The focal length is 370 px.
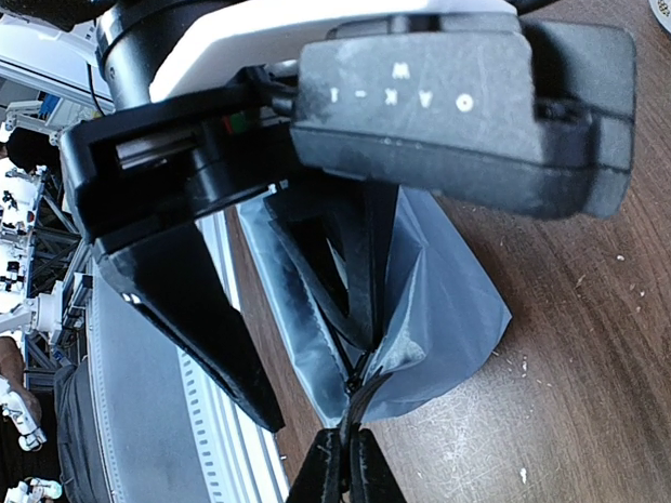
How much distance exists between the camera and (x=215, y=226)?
1.235 feet

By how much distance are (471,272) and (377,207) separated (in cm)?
8.8

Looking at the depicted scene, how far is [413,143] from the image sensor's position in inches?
1.75

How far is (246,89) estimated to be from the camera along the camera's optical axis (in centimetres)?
8.9

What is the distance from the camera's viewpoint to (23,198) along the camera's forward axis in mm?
2596

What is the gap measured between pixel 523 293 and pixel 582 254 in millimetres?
39

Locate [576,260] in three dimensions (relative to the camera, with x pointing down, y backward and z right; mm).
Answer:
(5, -162, 124)

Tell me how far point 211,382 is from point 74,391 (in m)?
0.749

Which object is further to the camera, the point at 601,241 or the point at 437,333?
the point at 601,241

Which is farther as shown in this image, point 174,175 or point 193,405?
point 193,405

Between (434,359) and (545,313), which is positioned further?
(545,313)

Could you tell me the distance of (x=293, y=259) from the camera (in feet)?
0.455

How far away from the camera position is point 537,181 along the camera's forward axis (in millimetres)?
35

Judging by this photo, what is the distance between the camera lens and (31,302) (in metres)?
0.785

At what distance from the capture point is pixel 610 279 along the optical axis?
0.486ft

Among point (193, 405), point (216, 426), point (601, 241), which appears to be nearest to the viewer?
point (601, 241)

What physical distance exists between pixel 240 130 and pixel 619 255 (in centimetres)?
18.0

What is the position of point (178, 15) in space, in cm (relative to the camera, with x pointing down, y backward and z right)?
(-6.8, -8.5, -4.6)

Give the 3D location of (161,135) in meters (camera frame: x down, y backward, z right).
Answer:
(-0.027, -0.077, -0.041)

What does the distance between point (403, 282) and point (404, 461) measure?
14.2 centimetres

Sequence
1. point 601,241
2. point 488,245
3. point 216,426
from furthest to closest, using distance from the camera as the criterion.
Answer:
point 216,426
point 488,245
point 601,241

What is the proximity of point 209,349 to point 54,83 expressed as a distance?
0.842 meters

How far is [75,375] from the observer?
0.791m
